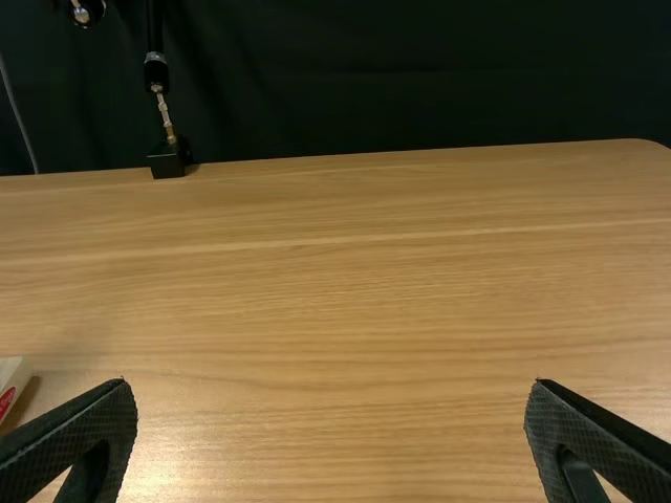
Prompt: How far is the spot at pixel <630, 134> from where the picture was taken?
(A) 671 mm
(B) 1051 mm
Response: A

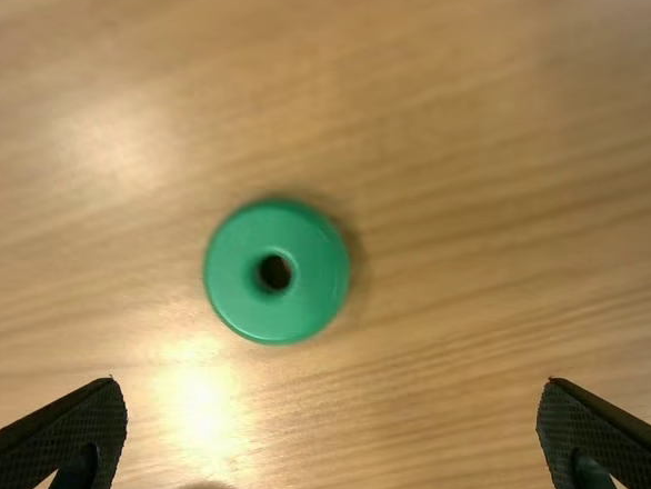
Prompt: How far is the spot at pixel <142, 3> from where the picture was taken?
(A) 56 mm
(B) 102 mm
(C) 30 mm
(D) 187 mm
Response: D

